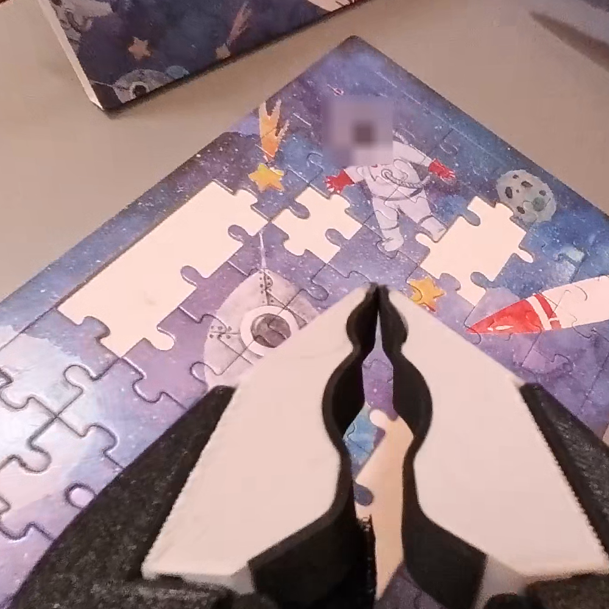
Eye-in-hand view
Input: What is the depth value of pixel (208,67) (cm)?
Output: Pixel (208,67) sits about 26 centimeters away.
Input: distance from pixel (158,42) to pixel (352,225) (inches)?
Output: Around 4 inches.
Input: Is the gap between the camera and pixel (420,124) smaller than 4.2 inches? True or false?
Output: False.
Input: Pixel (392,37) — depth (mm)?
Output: Approximately 281 millimeters.
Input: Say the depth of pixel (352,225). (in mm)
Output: 225 millimeters, roughly.
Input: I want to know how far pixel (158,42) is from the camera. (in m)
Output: Pixel (158,42) sits about 0.23 meters away.
